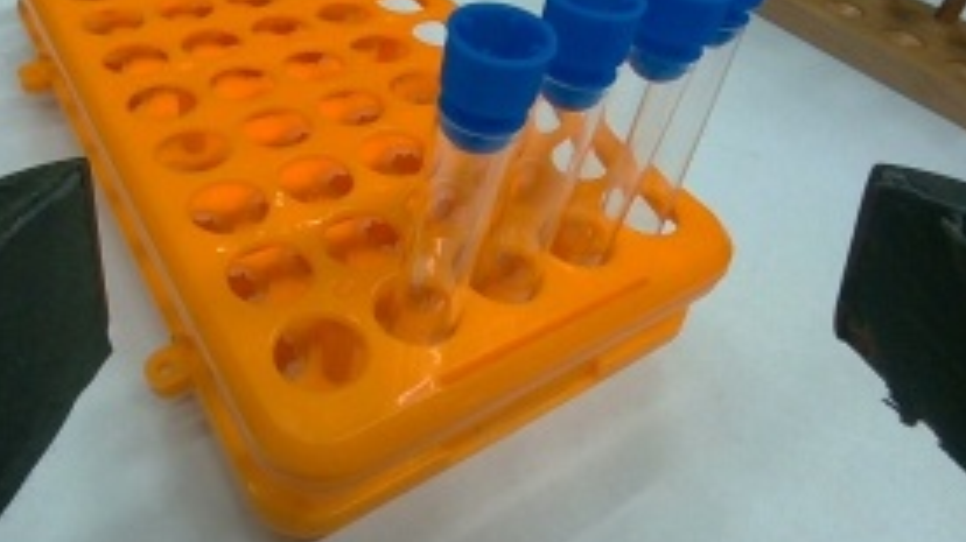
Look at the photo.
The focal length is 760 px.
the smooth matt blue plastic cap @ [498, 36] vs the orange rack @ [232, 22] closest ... smooth matt blue plastic cap
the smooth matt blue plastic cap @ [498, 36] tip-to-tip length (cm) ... 2
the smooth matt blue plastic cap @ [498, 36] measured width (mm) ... 14
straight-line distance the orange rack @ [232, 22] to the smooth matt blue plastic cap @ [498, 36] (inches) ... 6
